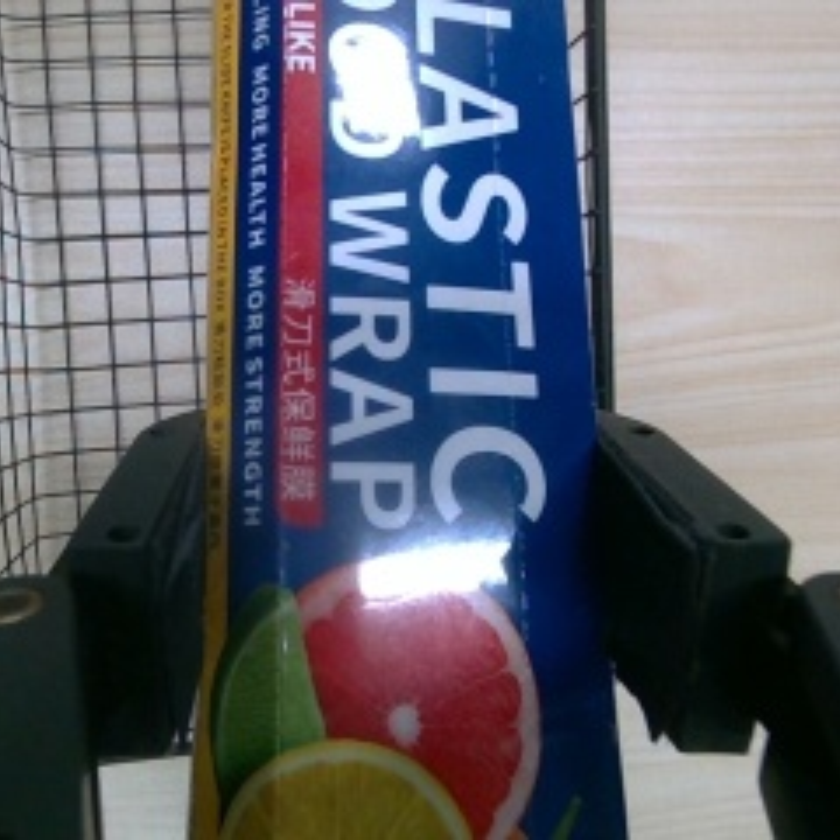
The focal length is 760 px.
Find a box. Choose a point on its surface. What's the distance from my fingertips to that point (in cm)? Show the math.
Where the fingertips would meet: pixel (387, 470), depth ≈ 11.4 cm
Box: pixel (407, 712), depth ≈ 7.6 cm
Ahead = object depth - fingertip depth = 7.6 - 11.4 = -3.8 cm
Right of the fingertips ≈ -0.1 cm
Down from the fingertips ≈ 2.2 cm
Distance = √(ahead² + right² + down²) = √((-3.8)² + (-0.1)² + 2.2²) = 4.4 cm
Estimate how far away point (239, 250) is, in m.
0.09
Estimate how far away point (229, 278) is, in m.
0.09
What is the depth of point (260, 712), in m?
0.08
